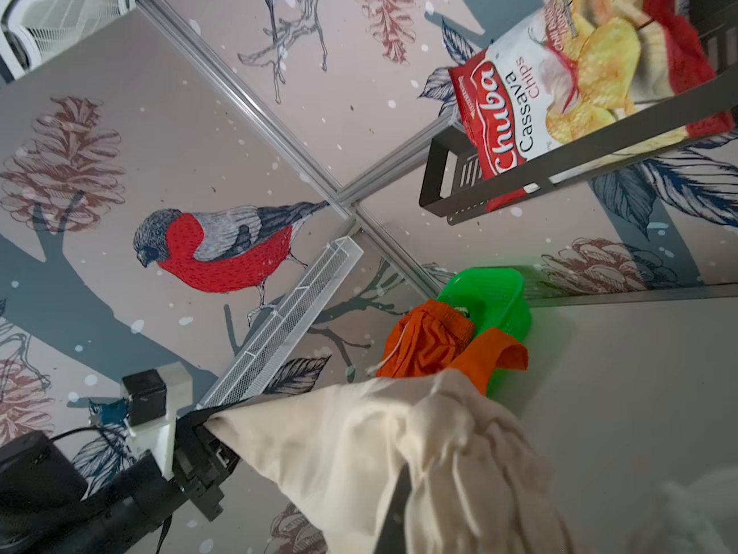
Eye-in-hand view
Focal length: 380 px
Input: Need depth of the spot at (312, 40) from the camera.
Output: 68.0 centimeters.
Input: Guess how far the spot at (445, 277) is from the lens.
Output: 101.1 centimeters.
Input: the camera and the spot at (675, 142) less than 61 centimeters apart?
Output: Yes.
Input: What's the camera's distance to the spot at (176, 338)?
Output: 81.8 centimeters.
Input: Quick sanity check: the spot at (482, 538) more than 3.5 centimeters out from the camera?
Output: Yes.
